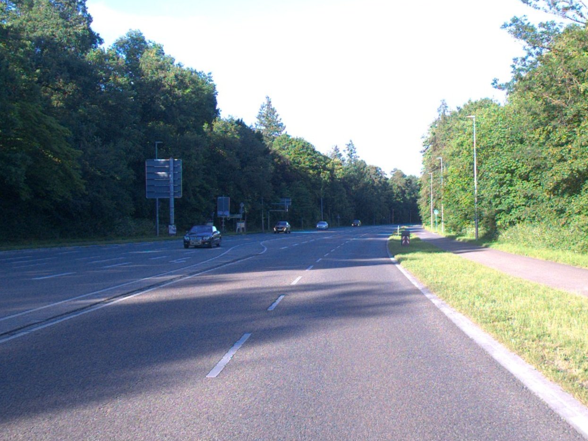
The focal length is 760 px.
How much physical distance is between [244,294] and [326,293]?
185 centimetres

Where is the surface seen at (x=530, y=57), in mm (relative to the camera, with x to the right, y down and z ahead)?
(12776, -8395, 40531)

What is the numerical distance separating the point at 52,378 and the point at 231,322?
4670 millimetres

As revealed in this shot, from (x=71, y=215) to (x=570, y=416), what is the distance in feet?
178

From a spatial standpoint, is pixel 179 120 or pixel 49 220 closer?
pixel 49 220

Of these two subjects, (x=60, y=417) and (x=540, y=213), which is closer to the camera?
(x=60, y=417)

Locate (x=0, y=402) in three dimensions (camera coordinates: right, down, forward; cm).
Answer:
(-259, 153, 693)

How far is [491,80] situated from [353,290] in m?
20.1

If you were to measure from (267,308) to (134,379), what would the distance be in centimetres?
659

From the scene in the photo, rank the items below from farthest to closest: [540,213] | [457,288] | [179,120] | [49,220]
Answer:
[179,120] > [49,220] > [540,213] > [457,288]

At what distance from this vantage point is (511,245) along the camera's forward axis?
134 ft

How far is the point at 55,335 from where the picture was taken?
10918mm

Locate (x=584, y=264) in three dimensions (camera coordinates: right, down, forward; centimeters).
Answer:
(956, 139, 2451)

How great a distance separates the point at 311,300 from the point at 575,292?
18.9ft

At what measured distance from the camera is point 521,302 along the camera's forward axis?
14.5m

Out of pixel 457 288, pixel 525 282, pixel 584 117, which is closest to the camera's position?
pixel 457 288

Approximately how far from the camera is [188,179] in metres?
80.1

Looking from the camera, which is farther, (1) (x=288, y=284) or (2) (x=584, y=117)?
(2) (x=584, y=117)

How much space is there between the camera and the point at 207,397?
699cm

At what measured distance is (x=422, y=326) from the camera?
11.9 m

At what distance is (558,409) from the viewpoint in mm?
6519

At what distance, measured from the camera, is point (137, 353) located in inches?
369

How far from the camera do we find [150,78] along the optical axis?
72.0 meters
